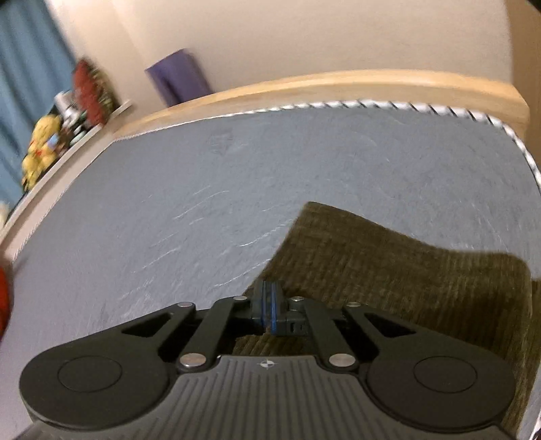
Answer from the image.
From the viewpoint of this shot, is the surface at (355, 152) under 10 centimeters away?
no

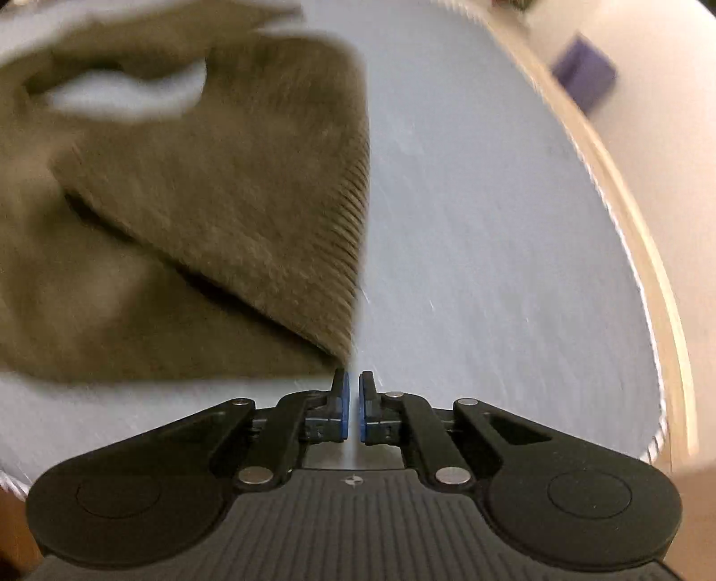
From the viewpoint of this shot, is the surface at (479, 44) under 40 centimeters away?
no

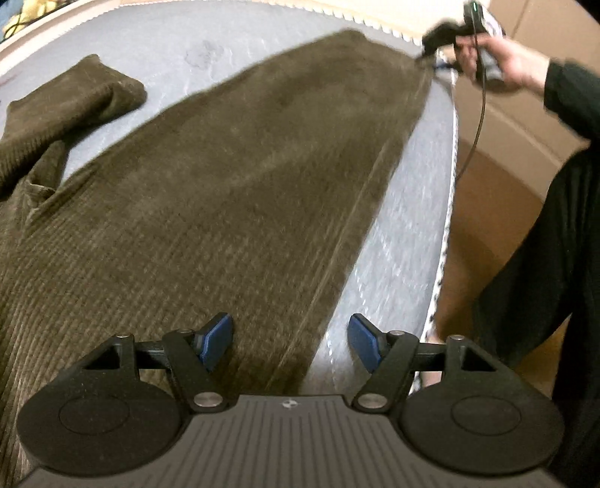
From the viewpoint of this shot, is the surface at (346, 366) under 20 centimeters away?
yes

